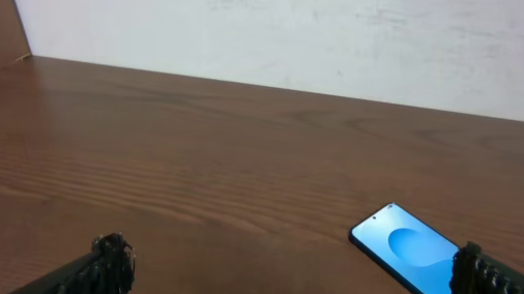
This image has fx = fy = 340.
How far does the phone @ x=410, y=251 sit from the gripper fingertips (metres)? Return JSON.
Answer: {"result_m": 0.25}
